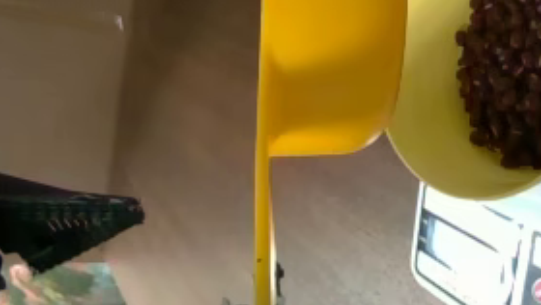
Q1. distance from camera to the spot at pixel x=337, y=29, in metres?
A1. Around 0.119 metres.

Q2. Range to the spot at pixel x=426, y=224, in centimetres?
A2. Around 34.4 centimetres.

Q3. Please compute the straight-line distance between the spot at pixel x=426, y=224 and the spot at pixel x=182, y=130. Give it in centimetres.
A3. Around 44.2 centimetres.

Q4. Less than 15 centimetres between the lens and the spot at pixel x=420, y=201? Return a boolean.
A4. False

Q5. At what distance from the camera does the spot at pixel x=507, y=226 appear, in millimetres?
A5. Around 291 millimetres.

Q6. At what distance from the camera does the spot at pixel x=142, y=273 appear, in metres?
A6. Around 0.848 metres.

